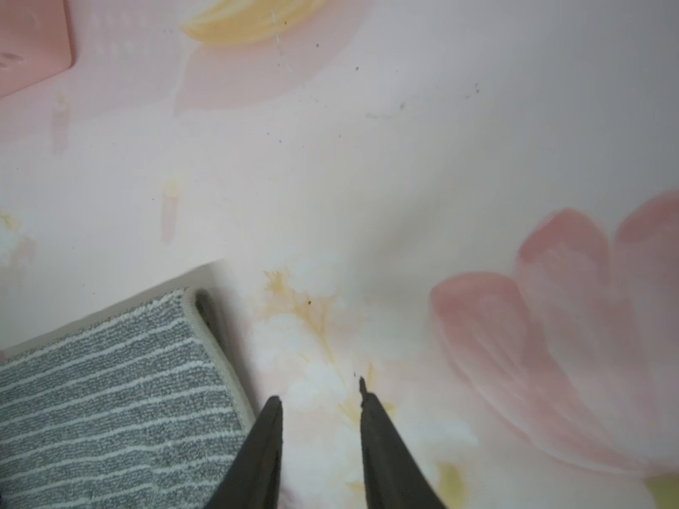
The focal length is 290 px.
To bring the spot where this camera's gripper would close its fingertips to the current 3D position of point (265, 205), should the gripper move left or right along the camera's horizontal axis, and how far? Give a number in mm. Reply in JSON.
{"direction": "left", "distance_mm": 33}

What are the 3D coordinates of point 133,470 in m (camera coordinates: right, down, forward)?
(-0.131, 0.127, 0.172)

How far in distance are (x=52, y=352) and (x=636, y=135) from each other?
0.330m

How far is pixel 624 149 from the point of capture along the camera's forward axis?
113 mm

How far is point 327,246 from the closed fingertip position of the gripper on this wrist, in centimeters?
6.9

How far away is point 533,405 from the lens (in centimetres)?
12.6

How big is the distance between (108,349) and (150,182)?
100mm

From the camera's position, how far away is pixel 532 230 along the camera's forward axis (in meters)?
0.121

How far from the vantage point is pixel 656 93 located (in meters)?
0.110

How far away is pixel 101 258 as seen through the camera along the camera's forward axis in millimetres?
173

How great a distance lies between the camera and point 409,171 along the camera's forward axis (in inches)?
5.10

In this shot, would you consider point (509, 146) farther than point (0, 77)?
No

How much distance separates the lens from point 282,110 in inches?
5.51

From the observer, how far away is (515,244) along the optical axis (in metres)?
0.123

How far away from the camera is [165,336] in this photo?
0.156 m

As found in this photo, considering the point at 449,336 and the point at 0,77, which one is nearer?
the point at 449,336

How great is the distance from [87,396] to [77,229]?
4.06 inches

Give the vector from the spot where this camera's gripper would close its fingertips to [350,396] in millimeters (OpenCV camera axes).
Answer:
(12, 16, 47)

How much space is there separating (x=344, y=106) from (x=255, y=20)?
0.210 ft

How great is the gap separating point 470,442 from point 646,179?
0.119 meters

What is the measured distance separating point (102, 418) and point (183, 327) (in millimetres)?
93

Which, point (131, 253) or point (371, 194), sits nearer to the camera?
point (371, 194)

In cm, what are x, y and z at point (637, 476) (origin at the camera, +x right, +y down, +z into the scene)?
(11.4, 8.0, 12.0)

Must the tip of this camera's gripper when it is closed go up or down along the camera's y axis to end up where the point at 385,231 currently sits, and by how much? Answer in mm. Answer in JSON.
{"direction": "up", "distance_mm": 59}

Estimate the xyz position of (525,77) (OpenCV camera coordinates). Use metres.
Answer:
(0.073, -0.065, 0.118)
